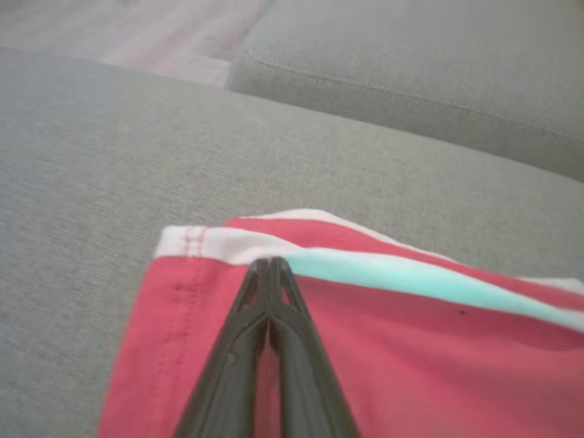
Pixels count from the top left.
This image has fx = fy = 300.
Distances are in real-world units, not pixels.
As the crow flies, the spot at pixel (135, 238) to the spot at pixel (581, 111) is 47cm.
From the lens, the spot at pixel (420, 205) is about 19cm away.
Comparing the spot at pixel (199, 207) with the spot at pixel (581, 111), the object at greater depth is the spot at pixel (581, 111).
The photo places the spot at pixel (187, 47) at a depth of 116cm.
